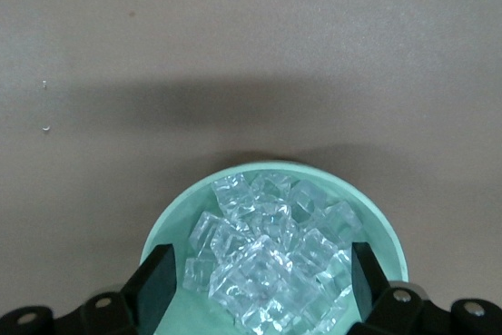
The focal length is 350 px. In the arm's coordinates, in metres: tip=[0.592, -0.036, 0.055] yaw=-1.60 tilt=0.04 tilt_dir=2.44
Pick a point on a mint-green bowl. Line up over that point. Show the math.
Mint-green bowl: pixel (171, 221)
Where the gripper would land: (267, 223)
Error right in the picture ≈ -0.047 m
Error up in the picture ≈ 0.011 m
Picture right, in the arm's axes = (cos(yaw), sin(yaw)) = (cos(-1.60), sin(-1.60)) = (-0.029, -1.000)
Picture up, in the arm's axes = (-sin(yaw), cos(yaw)) = (1.000, -0.029)
Move = error right * picture right + error up * picture up = -0.047 * (-0.029, -1.000) + 0.011 * (1.000, -0.029) = (0.012, 0.047) m
New position = tip + move = (0.592, -0.036) + (0.012, 0.047) = (0.604, 0.011) m
Length of the move = sqrt(0.012^2 + 0.047^2) = 0.049 m
Lined up before moving (within 0.02 m)? 0.049 >= 0.02, so no
